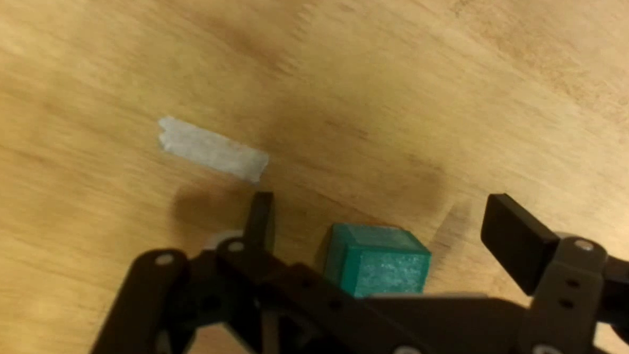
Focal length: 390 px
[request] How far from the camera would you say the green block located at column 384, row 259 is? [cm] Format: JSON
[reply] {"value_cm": 14.8}
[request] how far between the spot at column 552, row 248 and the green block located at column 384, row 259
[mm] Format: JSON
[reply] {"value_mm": 55}
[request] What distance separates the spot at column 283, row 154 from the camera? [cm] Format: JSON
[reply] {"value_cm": 15.7}
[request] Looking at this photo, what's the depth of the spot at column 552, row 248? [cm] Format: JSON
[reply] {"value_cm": 12.3}
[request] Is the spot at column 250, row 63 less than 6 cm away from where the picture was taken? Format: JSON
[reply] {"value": false}
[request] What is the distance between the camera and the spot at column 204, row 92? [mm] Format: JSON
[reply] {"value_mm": 145}
